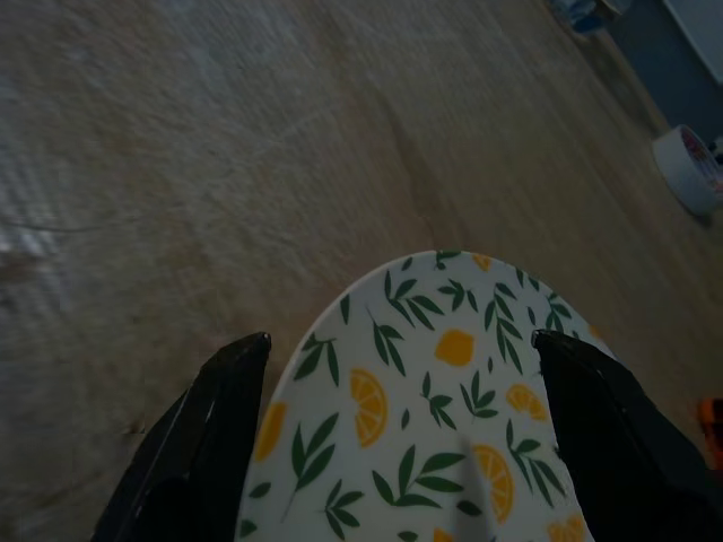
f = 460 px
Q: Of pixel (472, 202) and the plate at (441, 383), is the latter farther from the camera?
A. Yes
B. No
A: B
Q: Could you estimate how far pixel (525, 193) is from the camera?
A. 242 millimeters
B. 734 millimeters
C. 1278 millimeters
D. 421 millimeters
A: A
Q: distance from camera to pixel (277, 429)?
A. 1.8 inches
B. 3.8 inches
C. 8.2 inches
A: B
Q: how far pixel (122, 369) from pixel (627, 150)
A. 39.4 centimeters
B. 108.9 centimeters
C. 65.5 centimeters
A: A
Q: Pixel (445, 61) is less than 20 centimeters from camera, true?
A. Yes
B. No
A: B
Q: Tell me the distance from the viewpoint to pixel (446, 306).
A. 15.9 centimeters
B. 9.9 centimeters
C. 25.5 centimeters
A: A
